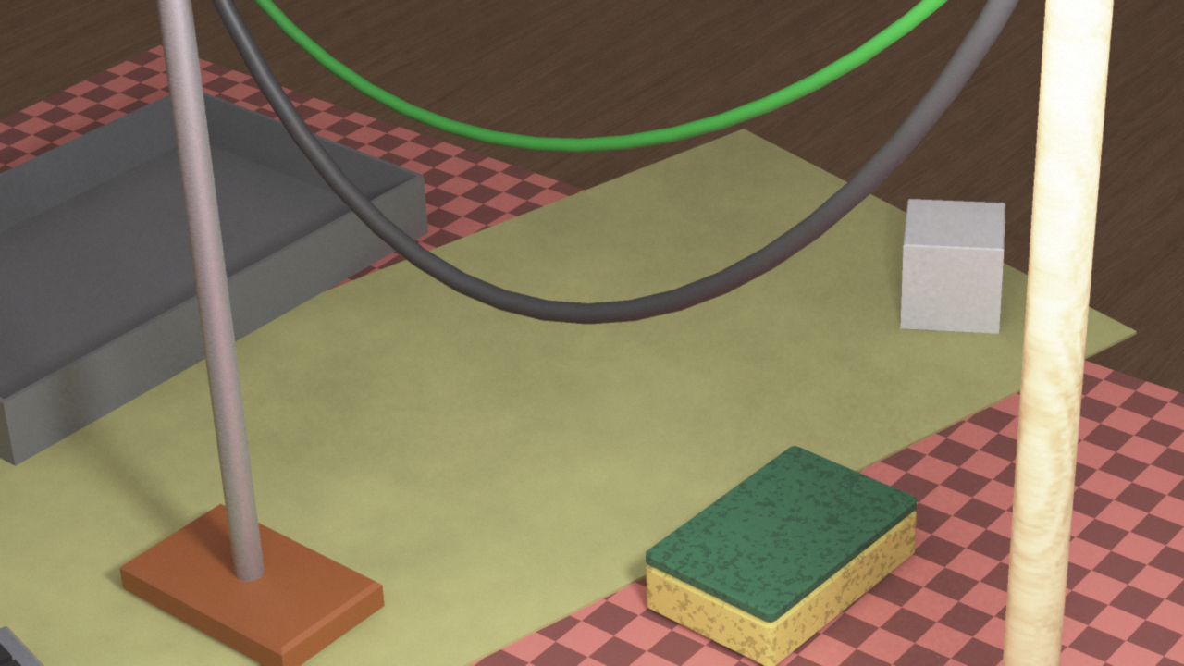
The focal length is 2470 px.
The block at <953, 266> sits one hundred twenty centimetres from the camera.
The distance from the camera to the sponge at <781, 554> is one hundred two centimetres.
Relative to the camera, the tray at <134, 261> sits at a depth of one hundred thirty-one centimetres.
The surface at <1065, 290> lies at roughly sixty-nine centimetres from the camera.
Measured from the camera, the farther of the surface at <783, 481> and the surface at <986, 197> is the surface at <986, 197>.
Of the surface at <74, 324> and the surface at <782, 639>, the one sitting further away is the surface at <74, 324>.
